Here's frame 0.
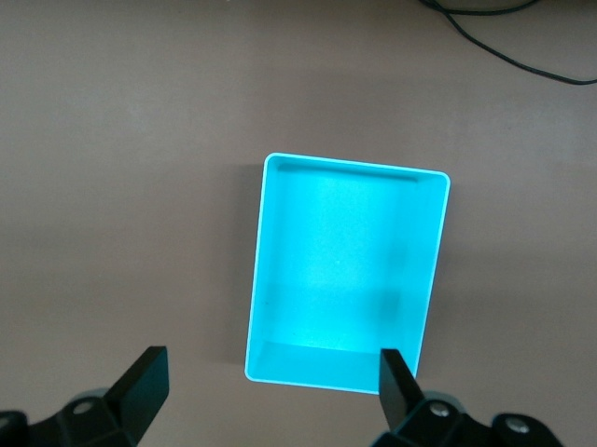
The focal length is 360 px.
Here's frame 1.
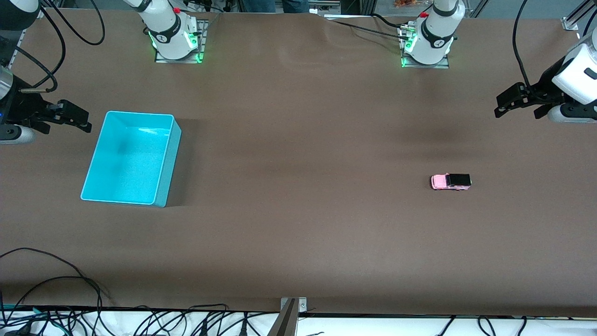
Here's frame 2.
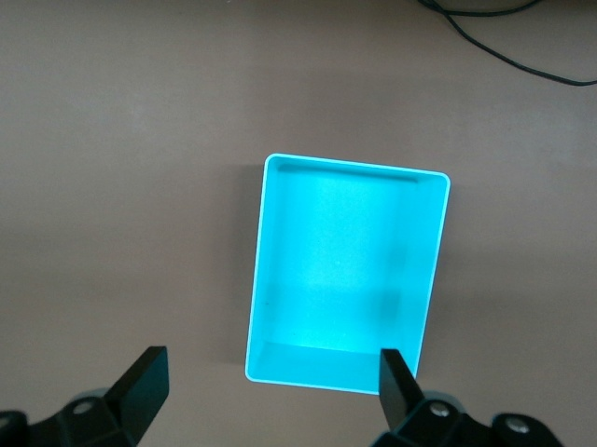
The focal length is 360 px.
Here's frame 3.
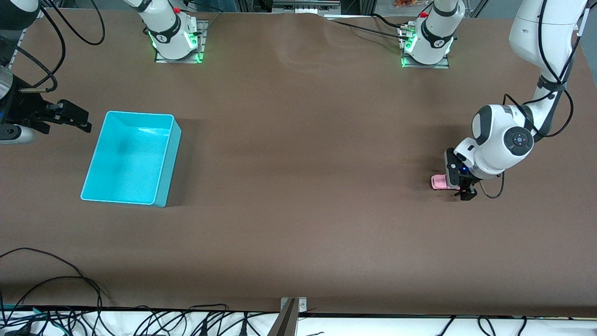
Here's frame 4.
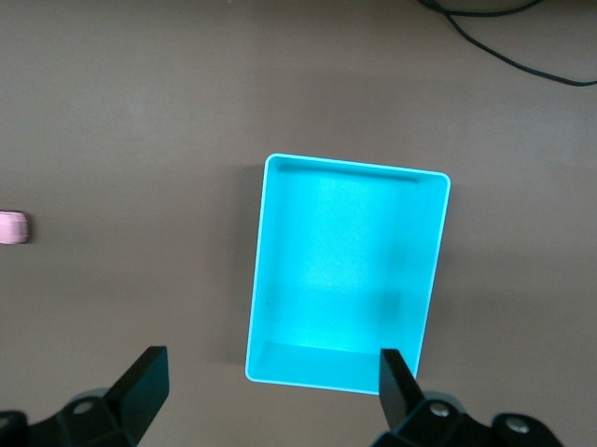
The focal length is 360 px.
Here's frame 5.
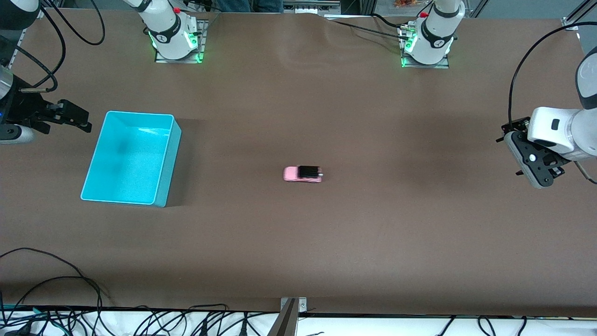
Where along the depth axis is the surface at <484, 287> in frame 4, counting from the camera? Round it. approximately 59 centimeters
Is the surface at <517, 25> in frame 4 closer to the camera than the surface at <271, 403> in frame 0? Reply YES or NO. YES
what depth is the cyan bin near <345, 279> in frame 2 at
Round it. approximately 59 centimeters
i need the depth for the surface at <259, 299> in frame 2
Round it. approximately 55 centimeters
